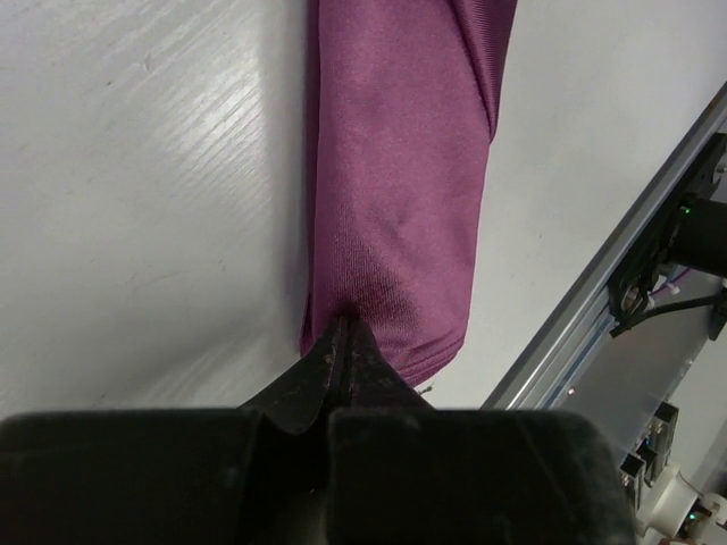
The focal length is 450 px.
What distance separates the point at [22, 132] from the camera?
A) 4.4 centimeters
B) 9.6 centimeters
B) 9.6 centimeters
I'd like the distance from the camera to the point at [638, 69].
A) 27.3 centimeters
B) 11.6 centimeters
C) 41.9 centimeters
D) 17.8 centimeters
A) 27.3 centimeters
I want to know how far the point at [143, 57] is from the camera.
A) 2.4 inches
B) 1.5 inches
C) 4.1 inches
C) 4.1 inches
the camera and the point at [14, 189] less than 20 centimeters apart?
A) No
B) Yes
B) Yes
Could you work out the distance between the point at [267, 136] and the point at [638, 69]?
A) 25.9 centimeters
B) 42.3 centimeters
A) 25.9 centimeters
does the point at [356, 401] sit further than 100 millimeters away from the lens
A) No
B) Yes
A) No
